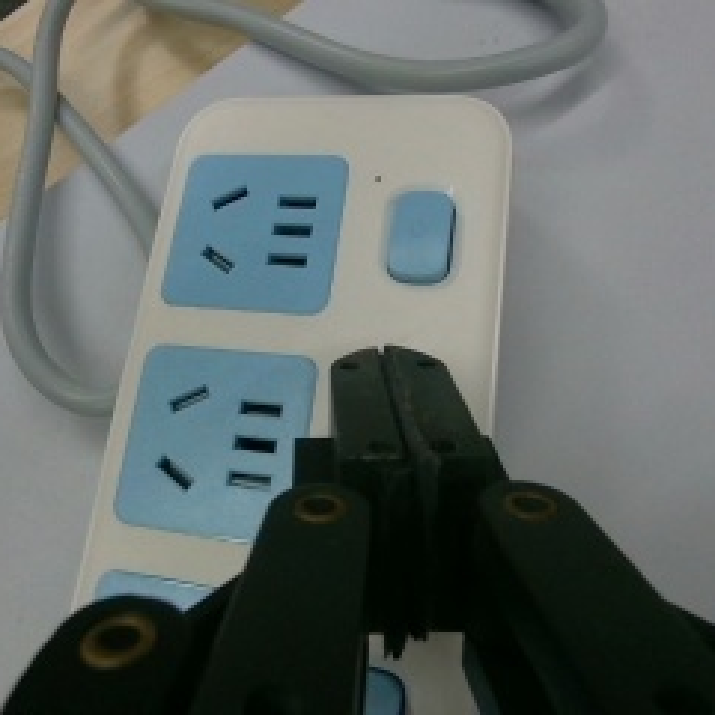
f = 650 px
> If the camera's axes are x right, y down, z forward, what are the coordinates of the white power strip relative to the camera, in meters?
(-0.006, -0.011, 0.122)
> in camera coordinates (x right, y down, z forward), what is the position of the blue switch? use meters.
(0.016, -0.022, 0.120)
